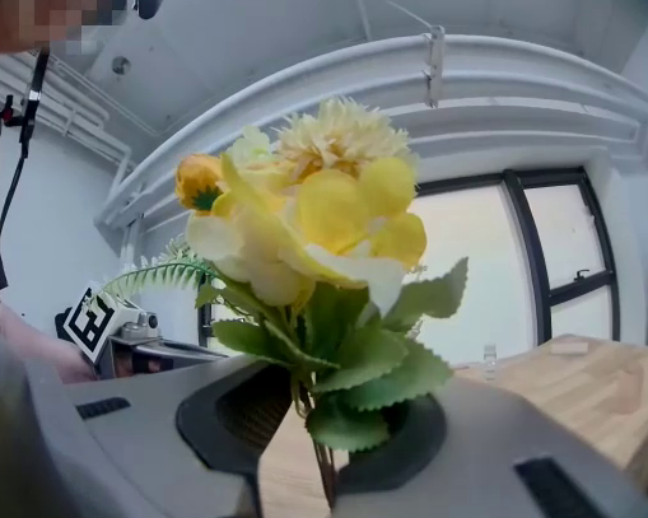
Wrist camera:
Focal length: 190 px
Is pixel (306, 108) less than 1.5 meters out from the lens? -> Yep.
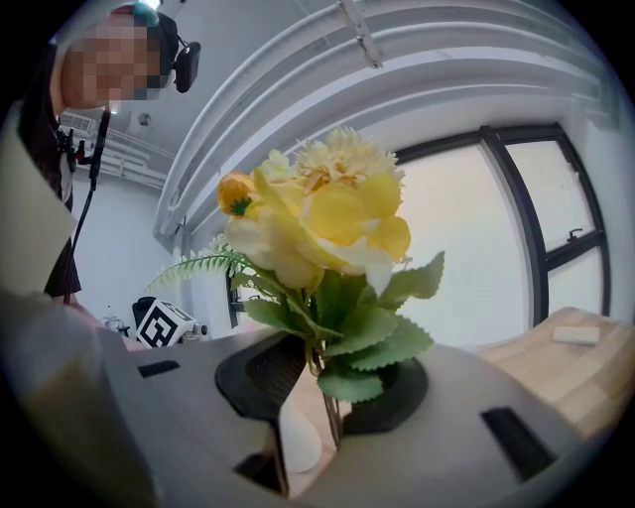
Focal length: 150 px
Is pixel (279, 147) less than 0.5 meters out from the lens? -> Nope.
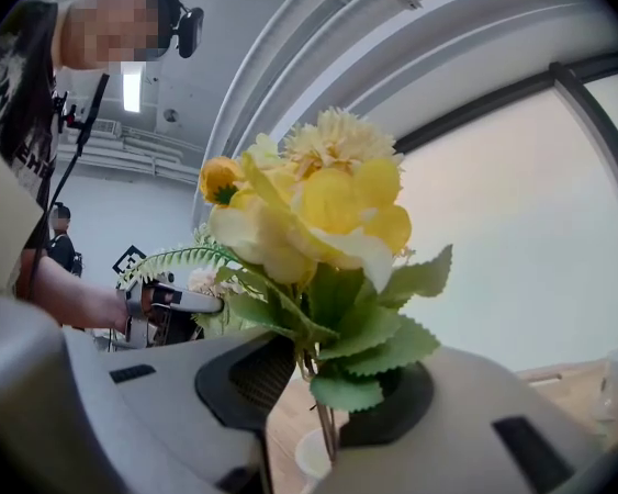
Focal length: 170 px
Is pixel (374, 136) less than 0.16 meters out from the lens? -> Yep.
